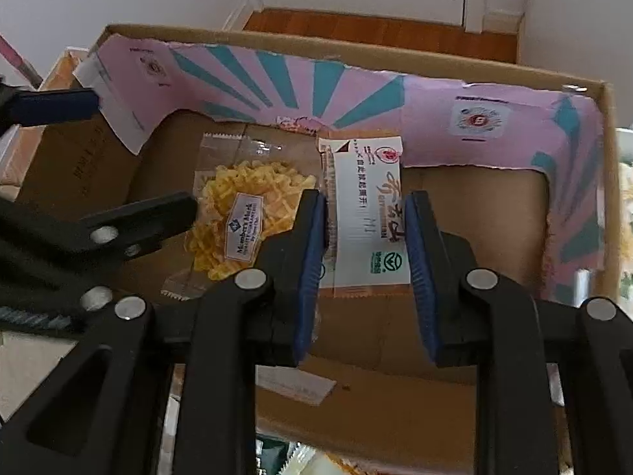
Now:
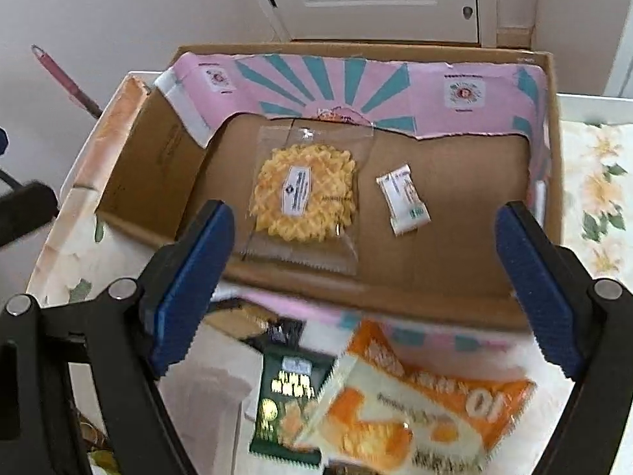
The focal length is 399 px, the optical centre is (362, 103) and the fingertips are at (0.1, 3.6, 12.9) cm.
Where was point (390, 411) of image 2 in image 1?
out of view
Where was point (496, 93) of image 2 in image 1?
[522, 123]
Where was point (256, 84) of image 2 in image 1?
[198, 80]
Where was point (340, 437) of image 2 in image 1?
out of view
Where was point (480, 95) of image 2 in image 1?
[500, 123]
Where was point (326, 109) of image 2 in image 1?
[288, 118]
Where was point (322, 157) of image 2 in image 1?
[279, 184]
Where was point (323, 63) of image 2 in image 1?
[285, 62]
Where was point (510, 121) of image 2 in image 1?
[530, 156]
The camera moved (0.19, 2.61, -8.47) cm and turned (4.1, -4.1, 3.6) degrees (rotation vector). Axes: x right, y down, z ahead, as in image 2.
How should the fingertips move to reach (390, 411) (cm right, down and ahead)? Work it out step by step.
In image 1: out of view, so can't triangulate
Depth ≈ 17.9 cm
Right of the camera ≈ 1.6 cm
Down from the camera ≈ 17.8 cm
Offset = (right, down, depth) − fingertips = (1.6, 17.8, 17.9) − (0.1, 3.6, 12.9) = (1.5, 14.2, 5.0) cm
Between the fingers? no
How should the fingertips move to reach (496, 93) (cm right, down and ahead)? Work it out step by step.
In image 1: (522, 123)
Lens distortion: small
Without the rotation = (522, 123) rotated by (-4.1, 4.1, -3.6) degrees = (559, 141)
Disparity in x = 559 − 496 = 63 px
Pixels from centre = 559 − 362 = 197 px
Depth = (focal length × move right − pixels from centre × move ahead) / disparity = (399 × 0.19 − 197 × (-8.47)) / 63 = (75.81 − (-1668.59)) / 63 = 1744.4 / 63 = 27.7 cm
Right of the camera ≈ 9.8 cm
Down from the camera ≈ -0.8 cm
Offset = (right, down, depth) − fingertips = (9.8, -0.8, 27.7) − (0.1, 3.6, 12.9) = (9.7, -4.4, 14.8) cm
Between the fingers? no
